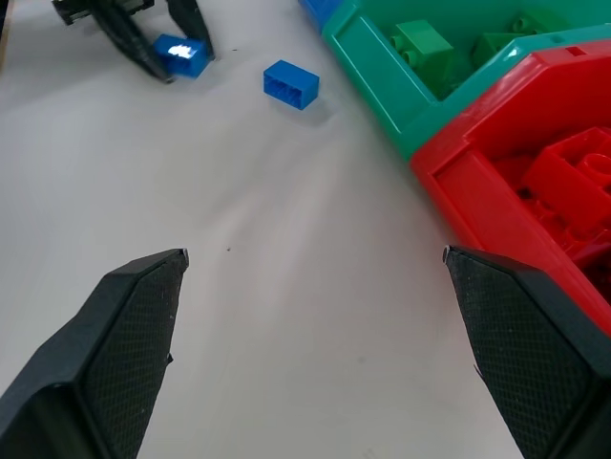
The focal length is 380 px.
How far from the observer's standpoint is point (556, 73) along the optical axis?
0.158 meters

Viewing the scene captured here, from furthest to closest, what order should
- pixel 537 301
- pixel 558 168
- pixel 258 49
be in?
pixel 258 49
pixel 558 168
pixel 537 301

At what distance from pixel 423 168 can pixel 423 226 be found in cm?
3.1

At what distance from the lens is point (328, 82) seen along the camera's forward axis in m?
0.267

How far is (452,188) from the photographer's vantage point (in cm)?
17.8

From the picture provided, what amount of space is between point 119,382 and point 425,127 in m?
0.174

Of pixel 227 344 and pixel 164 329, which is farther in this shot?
pixel 227 344

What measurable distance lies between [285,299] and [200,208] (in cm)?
6.9

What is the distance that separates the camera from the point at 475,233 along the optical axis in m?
0.169

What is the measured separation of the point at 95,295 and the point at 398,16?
0.256 metres

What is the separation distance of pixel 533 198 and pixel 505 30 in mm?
181

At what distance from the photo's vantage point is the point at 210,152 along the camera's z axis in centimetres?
22.5

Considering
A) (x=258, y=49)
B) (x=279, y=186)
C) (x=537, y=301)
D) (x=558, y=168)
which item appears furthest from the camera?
(x=258, y=49)

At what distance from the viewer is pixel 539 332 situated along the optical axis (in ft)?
0.215

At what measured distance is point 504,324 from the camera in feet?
0.248

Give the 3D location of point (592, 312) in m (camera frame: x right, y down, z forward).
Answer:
(0.103, 0.030, 0.132)

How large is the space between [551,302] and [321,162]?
16.7 cm

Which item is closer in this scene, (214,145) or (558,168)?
(558,168)

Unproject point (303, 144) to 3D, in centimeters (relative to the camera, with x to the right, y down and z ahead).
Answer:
(0.2, -5.1, 23.1)

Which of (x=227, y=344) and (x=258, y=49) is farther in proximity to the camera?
(x=258, y=49)

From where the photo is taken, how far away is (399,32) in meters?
0.221

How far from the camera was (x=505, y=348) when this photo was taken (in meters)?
0.075

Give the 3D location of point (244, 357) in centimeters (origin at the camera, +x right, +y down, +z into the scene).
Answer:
(-2.3, 5.4, 15.8)
